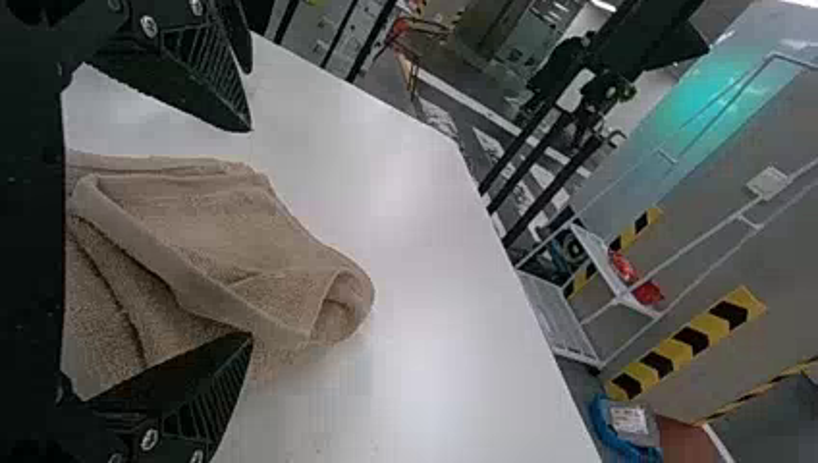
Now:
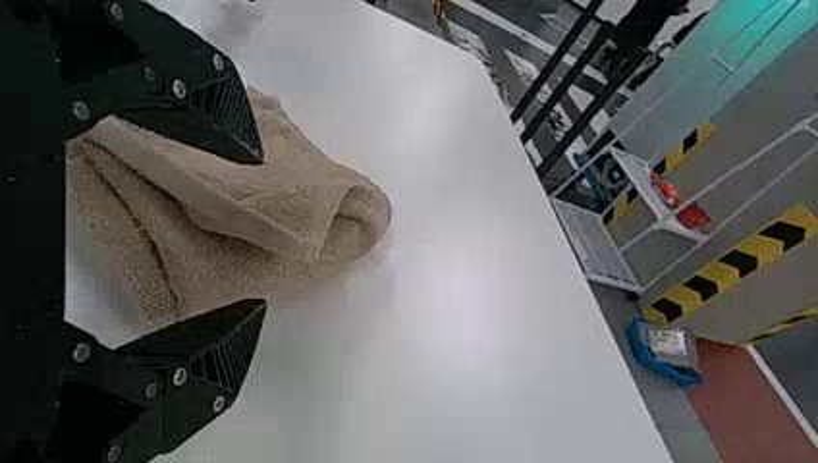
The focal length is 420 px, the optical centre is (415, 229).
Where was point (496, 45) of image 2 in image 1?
[464, 122]
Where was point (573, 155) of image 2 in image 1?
[536, 228]
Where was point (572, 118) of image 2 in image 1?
[534, 194]
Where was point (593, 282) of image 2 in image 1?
[556, 357]
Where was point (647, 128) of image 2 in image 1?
[603, 208]
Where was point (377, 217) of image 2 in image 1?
[361, 301]
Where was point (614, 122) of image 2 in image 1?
[573, 200]
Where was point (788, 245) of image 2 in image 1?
[733, 325]
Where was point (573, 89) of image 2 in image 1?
[536, 168]
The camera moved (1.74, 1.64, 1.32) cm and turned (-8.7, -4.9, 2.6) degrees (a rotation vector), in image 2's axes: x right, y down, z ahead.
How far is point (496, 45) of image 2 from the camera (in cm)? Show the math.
Same point in image 1: (464, 122)
Lens distortion: small
Without the rotation = (464, 122) rotated by (8.7, 4.9, -2.6) degrees = (498, 46)
Disparity in x = 498 - 496 = 2 px, too small to triangulate
Depth ≈ 454.3 cm
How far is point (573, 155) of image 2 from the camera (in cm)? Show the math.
Same point in image 1: (536, 228)
Lens distortion: small
Without the rotation = (536, 228) rotated by (8.7, 4.9, -2.6) degrees = (576, 156)
Disparity in x = 576 - 573 = 3 px, too small to triangulate
Depth ≈ 291.4 cm
